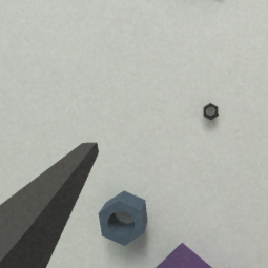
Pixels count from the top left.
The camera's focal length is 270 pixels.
the point at (202,174) z distance from camera:
0.249 m
estimated depth of the nut at (213,116):
0.227 m
farther one between the point at (120,53) and the point at (51,264):
The point at (51,264)
sensor-to-point at (70,48) distance:
0.248 m
far object the point at (108,64) vs the point at (65,264):
The point at (65,264)
camera depth of the point at (197,163):
0.247 m
the point at (70,48) to the nut at (213,116) straight line:
0.137 m
